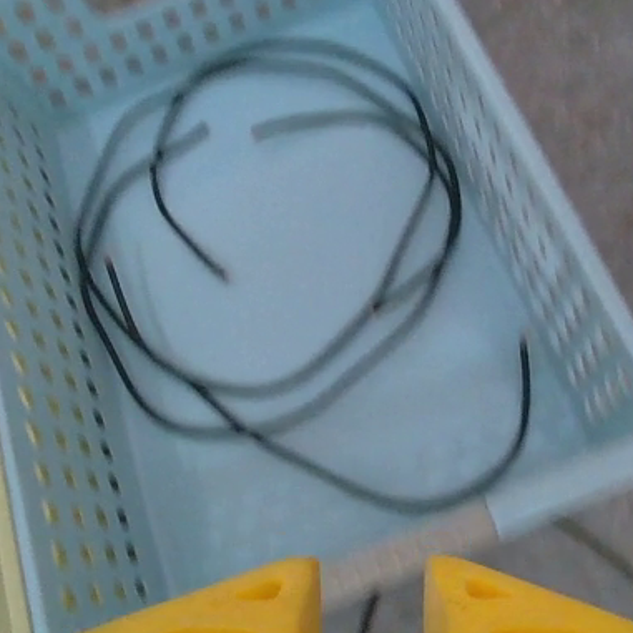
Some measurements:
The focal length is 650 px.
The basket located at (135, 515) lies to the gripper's left.
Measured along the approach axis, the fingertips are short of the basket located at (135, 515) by 6 inches.
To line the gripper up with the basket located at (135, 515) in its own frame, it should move 4 inches to the left and 4 inches down.
